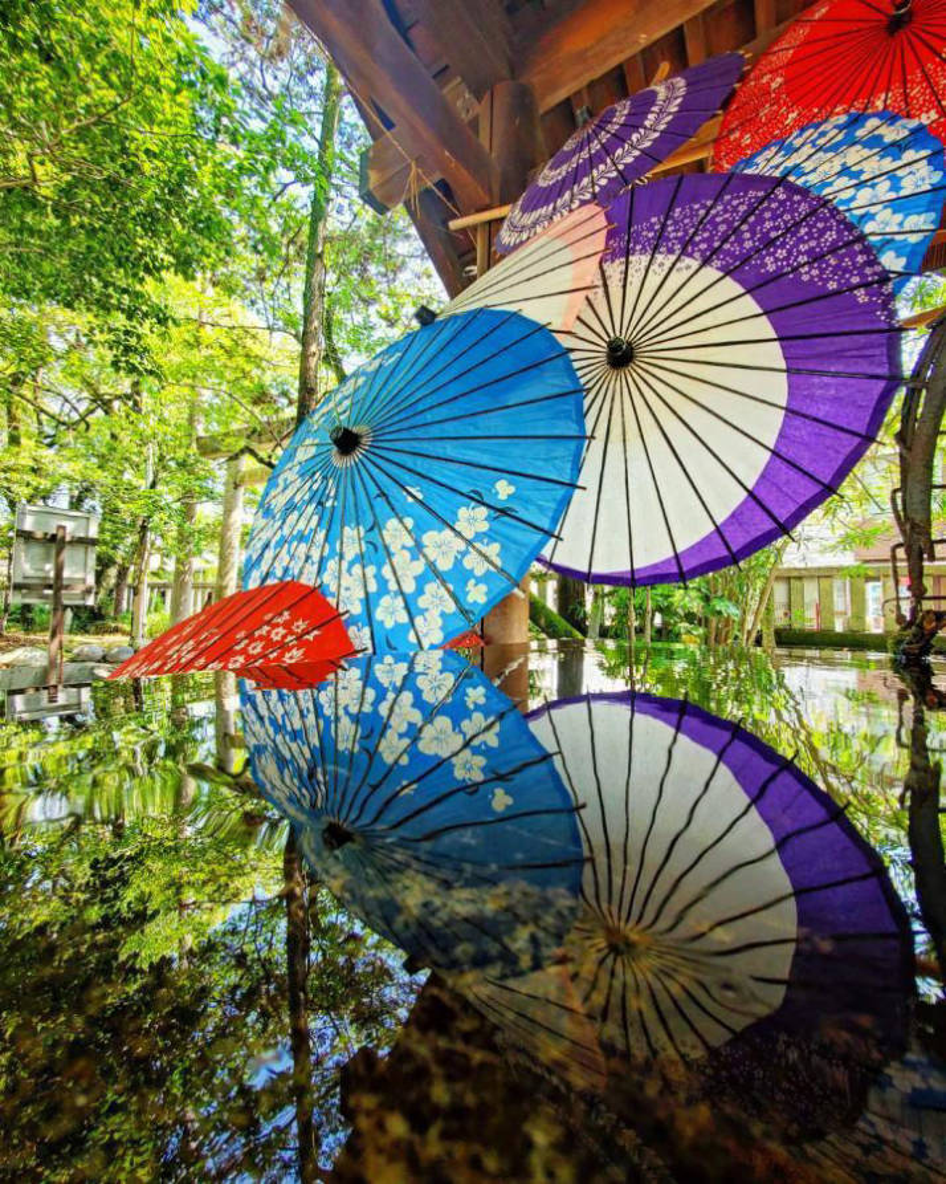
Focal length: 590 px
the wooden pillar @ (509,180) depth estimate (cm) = 238
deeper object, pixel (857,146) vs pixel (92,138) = pixel (92,138)
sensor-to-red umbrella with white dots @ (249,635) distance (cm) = 153
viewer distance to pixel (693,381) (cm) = 184
